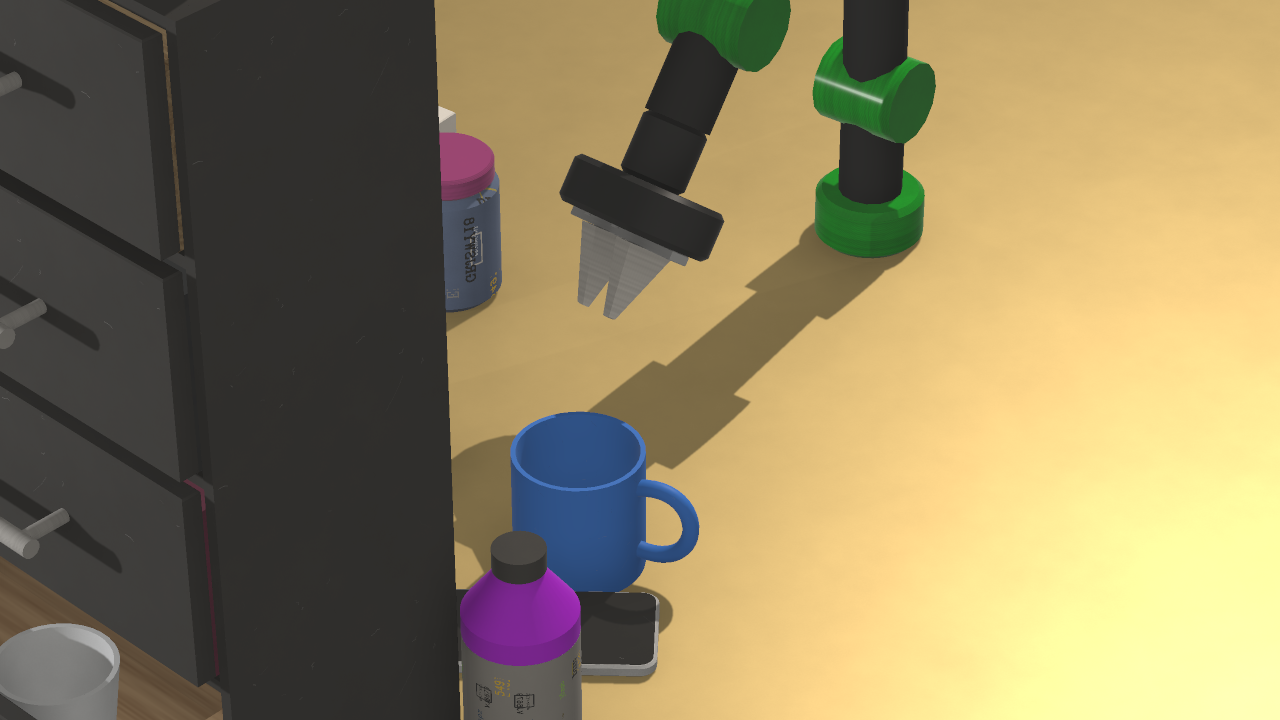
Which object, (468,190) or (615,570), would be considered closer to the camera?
(615,570)

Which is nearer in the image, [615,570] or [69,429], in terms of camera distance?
[69,429]

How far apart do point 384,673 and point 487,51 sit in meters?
0.81

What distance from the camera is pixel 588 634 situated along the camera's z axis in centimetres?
215.2

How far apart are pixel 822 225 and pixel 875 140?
0.07m

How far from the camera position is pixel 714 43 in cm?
223.3

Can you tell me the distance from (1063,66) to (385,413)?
0.92 meters

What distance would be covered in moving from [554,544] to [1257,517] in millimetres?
426

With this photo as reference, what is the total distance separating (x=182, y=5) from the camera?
1.71 m

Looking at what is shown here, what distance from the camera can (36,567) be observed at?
197.8 cm

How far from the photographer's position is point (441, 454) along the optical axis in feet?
6.45

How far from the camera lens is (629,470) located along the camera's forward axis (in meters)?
2.21

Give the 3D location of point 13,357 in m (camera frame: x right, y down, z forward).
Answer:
(-0.315, -0.001, 1.901)

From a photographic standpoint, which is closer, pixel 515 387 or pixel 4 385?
pixel 4 385

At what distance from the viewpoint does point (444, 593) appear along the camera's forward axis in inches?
79.39

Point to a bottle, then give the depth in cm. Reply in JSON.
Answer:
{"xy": [521, 637], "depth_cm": 200.8}

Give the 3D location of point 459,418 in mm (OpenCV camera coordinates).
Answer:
(-112, 36, 2341)

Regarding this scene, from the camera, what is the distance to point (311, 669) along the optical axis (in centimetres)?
195.7
